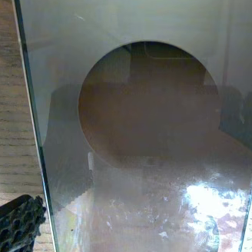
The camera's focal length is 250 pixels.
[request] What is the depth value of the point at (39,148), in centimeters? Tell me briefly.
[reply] Approximately 9.6 cm.
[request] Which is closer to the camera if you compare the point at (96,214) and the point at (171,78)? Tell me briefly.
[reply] The point at (171,78) is in front.
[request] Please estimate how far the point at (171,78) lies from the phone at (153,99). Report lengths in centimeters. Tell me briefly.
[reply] The distance is about 1.0 cm.
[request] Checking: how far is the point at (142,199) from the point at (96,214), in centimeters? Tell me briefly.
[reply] Close to 2.1 cm.
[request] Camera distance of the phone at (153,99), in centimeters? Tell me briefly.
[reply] Close to 8.5 cm.
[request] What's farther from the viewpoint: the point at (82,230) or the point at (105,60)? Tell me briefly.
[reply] The point at (82,230) is the farther one.
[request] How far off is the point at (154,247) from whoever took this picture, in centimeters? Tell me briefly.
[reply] About 10.9 cm.
